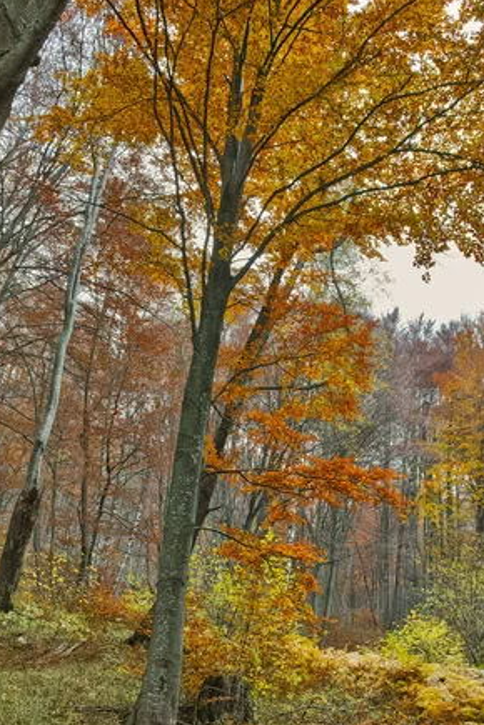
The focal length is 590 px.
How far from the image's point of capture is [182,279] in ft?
24.9

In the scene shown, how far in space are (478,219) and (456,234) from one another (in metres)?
0.24

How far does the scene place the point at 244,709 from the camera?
5518mm

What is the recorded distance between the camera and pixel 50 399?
971cm

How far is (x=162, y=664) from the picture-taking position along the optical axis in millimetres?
4549

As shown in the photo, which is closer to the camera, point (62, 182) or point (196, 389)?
point (196, 389)

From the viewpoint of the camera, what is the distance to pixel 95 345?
12.7 meters

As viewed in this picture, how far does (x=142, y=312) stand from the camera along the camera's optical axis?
13390 mm

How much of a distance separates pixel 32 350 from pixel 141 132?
9.52m

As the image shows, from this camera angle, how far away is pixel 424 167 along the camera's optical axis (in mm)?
5752

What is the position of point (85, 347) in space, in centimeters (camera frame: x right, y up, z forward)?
(-368, 34, 1404)

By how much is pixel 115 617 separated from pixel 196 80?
8.55m

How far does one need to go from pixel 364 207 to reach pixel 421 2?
5.70 feet

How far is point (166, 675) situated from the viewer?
14.9ft

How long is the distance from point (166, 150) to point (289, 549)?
6.73m

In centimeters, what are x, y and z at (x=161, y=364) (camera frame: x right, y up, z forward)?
(-184, -5, 1351)

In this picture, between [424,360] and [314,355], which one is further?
[424,360]

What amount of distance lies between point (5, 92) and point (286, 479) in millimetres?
4009

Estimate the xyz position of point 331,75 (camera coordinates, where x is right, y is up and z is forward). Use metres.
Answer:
(0.78, 2.50, 5.23)

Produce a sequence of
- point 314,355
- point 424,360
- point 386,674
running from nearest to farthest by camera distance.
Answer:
point 314,355
point 386,674
point 424,360

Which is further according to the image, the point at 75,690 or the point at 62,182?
the point at 62,182

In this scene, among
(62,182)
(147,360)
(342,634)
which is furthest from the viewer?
(342,634)

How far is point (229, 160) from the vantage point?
6173 mm
